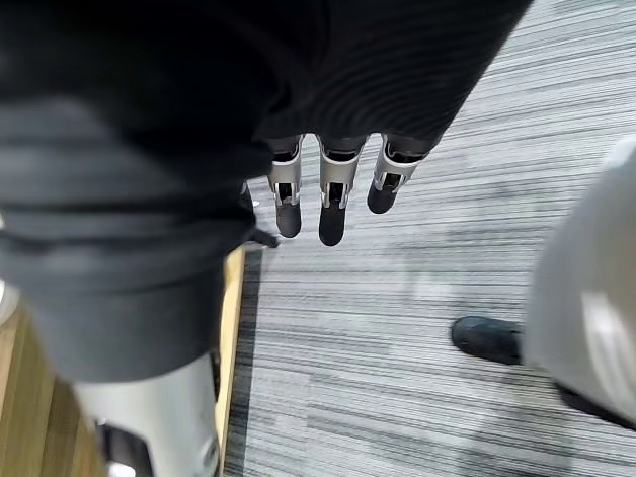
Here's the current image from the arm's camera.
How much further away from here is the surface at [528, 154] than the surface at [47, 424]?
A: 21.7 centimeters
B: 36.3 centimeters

A

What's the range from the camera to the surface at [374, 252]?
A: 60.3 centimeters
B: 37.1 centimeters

A

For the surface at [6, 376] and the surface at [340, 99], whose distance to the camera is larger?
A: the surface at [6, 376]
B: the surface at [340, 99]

A

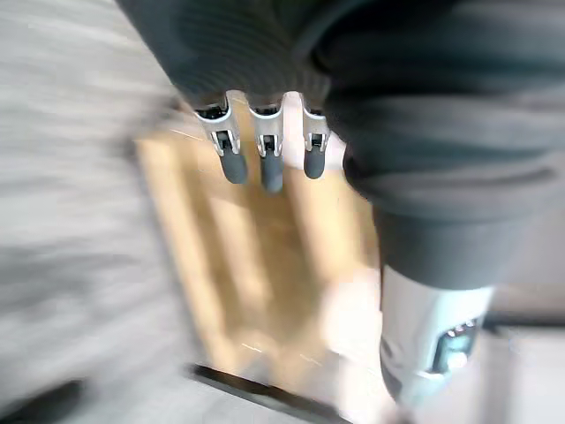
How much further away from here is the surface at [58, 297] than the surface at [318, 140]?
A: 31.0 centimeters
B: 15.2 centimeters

A

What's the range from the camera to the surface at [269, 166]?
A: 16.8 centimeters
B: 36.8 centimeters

A

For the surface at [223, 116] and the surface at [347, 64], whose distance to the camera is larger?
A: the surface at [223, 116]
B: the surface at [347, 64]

A

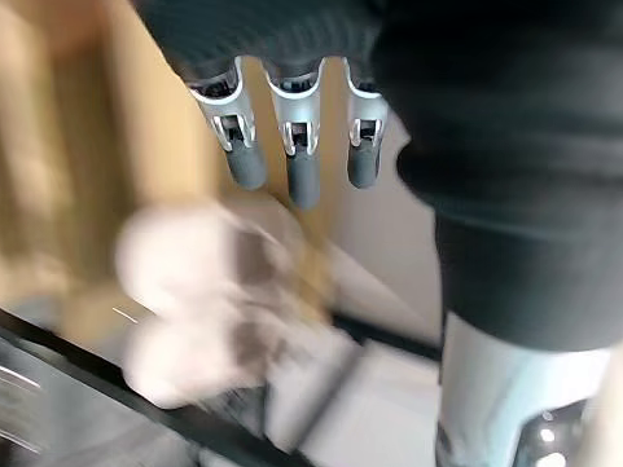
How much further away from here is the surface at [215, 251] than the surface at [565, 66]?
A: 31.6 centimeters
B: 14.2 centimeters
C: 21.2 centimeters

A

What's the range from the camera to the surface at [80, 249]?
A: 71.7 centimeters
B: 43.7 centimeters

B

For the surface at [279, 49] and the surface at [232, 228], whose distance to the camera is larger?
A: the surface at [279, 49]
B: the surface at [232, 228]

B

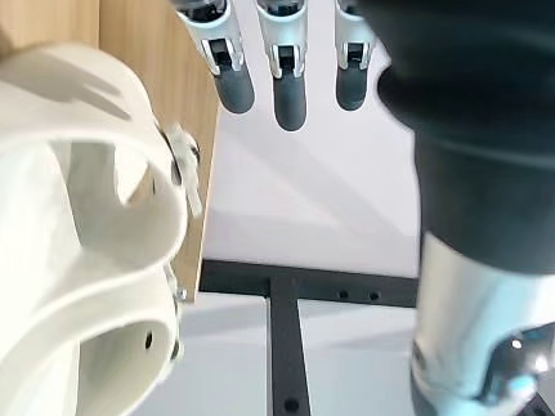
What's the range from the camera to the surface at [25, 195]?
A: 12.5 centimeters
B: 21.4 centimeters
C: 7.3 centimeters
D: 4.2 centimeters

A

